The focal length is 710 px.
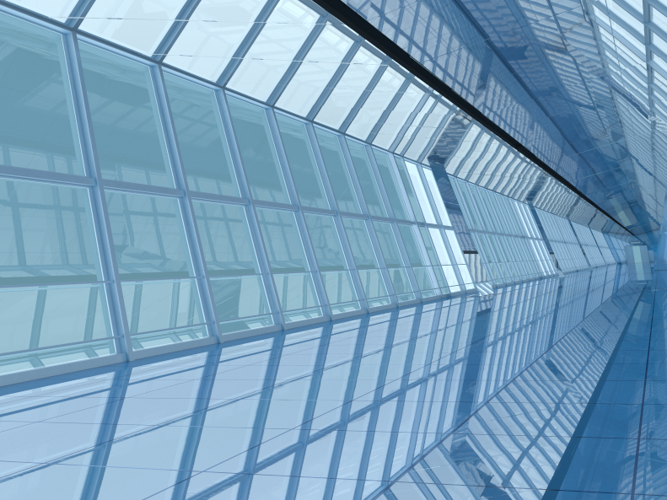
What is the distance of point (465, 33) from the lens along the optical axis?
8618 millimetres

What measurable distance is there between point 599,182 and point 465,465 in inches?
1042

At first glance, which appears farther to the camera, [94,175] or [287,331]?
[287,331]

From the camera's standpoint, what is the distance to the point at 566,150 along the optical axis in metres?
19.0

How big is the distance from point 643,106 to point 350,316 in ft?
26.1

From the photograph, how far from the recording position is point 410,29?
8.08 meters

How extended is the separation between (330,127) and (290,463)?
1477 centimetres

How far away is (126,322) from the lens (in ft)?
31.5

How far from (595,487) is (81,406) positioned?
14.0 ft

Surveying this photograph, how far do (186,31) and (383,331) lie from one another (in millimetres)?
5439

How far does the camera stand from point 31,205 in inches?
1905

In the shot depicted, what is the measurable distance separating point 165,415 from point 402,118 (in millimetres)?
10138

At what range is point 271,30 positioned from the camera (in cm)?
847

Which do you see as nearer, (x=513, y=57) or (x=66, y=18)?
(x=66, y=18)

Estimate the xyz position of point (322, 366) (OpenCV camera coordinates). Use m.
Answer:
(-0.10, 1.12, 7.89)

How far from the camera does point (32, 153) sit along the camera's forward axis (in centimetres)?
4880

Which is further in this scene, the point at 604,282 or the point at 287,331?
the point at 604,282

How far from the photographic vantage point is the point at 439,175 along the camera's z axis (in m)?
23.7

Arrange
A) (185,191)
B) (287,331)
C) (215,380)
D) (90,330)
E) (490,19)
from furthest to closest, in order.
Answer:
(90,330) → (287,331) → (185,191) → (490,19) → (215,380)

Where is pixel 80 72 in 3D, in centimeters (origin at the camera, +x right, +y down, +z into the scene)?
(-362, -249, 1009)

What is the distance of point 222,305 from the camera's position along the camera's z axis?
1569 inches

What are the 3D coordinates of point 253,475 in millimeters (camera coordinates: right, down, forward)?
(-374, 1024, 3881)

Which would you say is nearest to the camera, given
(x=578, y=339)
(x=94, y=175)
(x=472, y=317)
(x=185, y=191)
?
(x=578, y=339)
